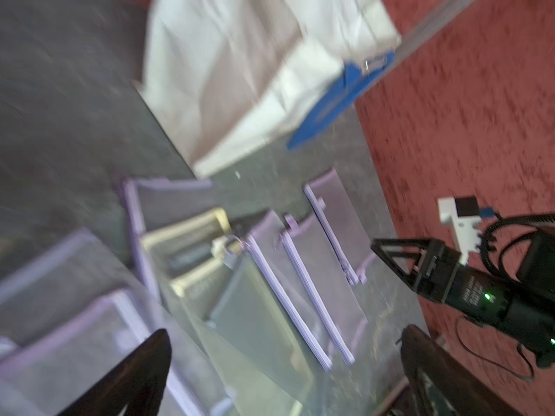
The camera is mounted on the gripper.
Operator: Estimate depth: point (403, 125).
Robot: ~0.662 metres
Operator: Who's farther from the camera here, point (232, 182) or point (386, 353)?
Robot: point (386, 353)
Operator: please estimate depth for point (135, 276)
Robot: ~0.271 metres
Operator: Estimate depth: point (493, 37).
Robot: ~0.495 metres
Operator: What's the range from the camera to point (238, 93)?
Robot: ~0.252 metres
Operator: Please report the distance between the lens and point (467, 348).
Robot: ~0.574 metres
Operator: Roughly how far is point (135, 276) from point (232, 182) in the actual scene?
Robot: ~0.184 metres
